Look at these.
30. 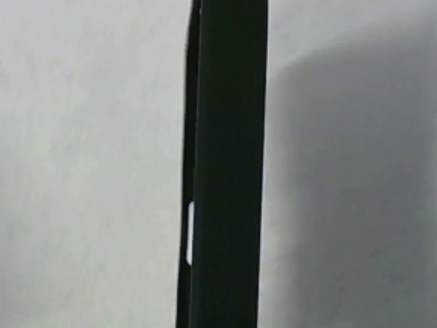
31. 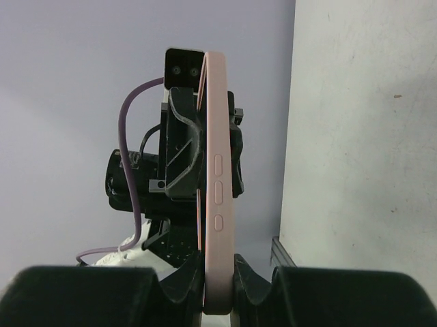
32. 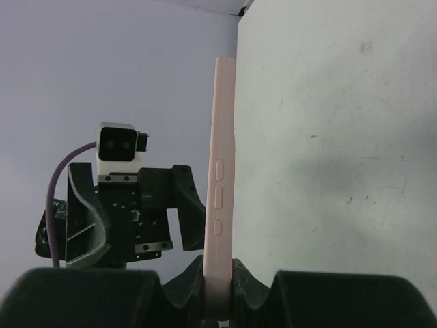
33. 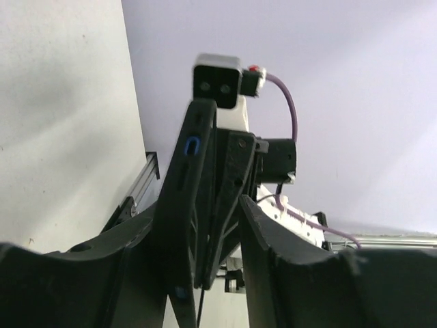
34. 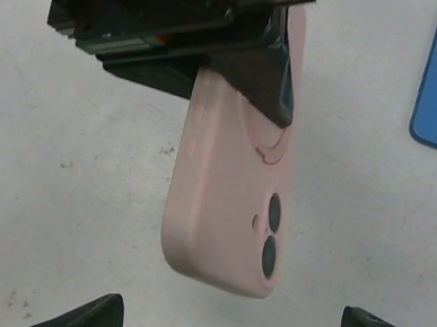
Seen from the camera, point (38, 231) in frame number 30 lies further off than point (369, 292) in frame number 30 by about 5.8 cm.
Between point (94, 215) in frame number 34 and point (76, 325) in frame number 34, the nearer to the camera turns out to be point (76, 325) in frame number 34.
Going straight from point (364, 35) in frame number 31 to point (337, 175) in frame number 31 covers 19.4 cm.
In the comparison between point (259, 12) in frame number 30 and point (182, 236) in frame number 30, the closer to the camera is point (259, 12) in frame number 30.
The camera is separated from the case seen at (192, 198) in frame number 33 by 9.0 cm.
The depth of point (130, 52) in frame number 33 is 65.2 cm.
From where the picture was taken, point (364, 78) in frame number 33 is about 65.7 cm away.
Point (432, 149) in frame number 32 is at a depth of 21.1 cm.
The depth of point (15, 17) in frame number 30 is 22.7 cm.
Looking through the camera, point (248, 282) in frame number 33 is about 9.4 cm away.
